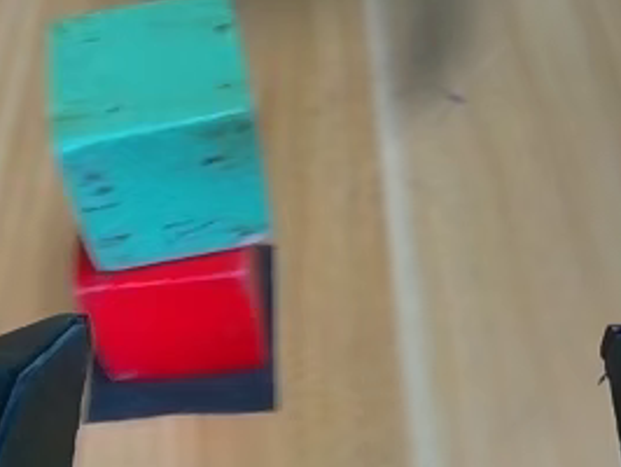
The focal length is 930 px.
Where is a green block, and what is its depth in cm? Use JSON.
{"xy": [150, 96], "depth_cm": 17.4}
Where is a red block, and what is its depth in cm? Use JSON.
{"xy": [185, 318], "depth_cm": 21.1}
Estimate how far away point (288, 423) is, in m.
0.220
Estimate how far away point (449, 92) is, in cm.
28.4
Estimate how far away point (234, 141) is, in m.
0.176
